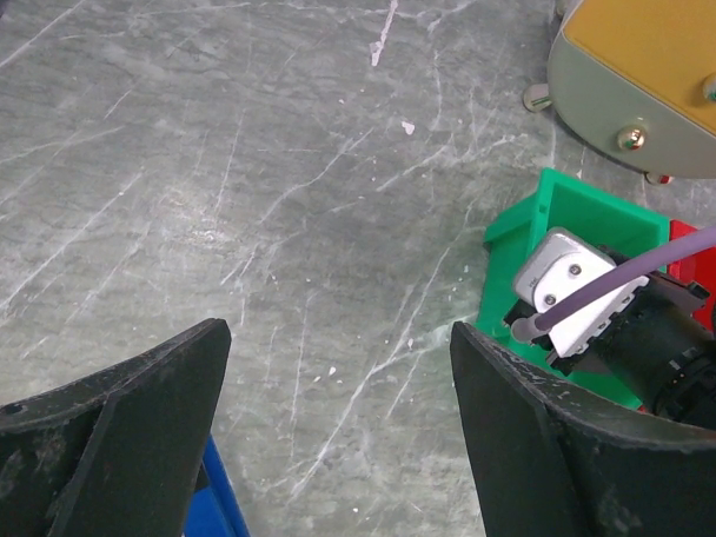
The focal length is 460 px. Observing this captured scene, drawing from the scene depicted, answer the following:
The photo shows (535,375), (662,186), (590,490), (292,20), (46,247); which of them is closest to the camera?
(590,490)

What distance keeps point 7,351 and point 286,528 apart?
222 millimetres

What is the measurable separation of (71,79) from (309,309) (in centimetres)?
25.1

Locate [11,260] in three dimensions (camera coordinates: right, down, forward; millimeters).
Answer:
(-237, -5, 311)

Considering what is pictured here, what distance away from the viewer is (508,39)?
1.528 ft

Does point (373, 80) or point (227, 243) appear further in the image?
point (373, 80)

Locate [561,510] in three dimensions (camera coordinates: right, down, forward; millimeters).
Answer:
(35, 41, 78)

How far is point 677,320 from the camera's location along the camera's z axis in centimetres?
26.1

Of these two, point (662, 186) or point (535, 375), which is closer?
point (535, 375)

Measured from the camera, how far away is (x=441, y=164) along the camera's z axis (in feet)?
1.361

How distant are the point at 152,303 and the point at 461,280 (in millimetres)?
245

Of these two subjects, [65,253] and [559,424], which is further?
[65,253]

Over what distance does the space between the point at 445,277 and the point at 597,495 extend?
0.328 m

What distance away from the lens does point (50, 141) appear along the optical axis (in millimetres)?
334

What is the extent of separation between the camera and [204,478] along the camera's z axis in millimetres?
269

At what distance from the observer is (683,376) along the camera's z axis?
0.244 m

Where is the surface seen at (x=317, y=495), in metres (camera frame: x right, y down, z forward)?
(-0.029, 0.164, 0.329)

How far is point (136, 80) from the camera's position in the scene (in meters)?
0.360

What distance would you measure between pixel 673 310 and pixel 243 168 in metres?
0.311

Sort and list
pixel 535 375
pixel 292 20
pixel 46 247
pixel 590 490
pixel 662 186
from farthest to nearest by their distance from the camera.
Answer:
pixel 662 186
pixel 292 20
pixel 46 247
pixel 535 375
pixel 590 490

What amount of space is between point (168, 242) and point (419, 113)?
0.800 ft

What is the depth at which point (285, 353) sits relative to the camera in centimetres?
34.5

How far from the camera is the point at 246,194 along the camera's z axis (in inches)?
14.30
